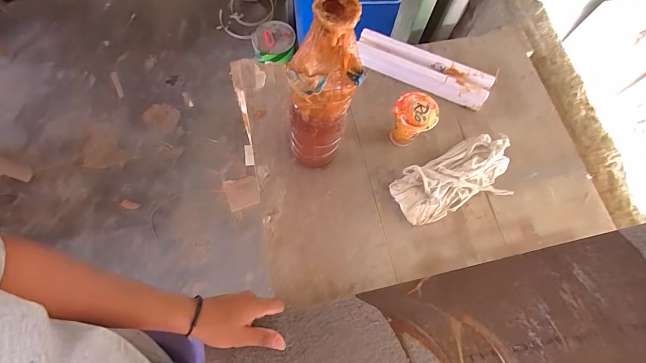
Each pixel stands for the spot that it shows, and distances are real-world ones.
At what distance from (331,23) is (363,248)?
14.38 inches

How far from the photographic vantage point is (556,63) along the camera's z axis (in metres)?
1.001

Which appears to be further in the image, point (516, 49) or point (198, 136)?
point (198, 136)

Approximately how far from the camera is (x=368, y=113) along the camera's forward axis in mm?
651

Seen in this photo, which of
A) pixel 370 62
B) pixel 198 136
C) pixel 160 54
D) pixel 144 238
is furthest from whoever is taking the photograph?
pixel 160 54

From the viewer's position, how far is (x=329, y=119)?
0.455 m

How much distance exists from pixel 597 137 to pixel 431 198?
678 millimetres

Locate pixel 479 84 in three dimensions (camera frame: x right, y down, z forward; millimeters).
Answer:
(305, -189, 670)

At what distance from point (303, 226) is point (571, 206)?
479mm

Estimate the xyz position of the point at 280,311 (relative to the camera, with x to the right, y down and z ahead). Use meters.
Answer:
(-0.058, 0.179, 0.468)

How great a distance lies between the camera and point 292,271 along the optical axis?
0.554m

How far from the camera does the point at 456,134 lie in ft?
2.150

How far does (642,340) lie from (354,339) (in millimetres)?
369

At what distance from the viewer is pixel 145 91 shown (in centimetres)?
166.1

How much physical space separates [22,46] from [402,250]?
208.2 cm

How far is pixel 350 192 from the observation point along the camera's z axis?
0.603 meters

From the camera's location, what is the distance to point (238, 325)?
0.434 meters

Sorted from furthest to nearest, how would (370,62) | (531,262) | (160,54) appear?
(160,54), (370,62), (531,262)

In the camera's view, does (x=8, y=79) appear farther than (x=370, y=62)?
Yes

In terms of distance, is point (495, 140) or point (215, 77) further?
point (215, 77)

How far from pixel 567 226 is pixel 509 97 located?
0.879ft

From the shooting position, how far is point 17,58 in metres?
1.625

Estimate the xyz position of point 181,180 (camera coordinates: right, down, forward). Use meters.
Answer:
(-0.601, -0.004, 1.452)
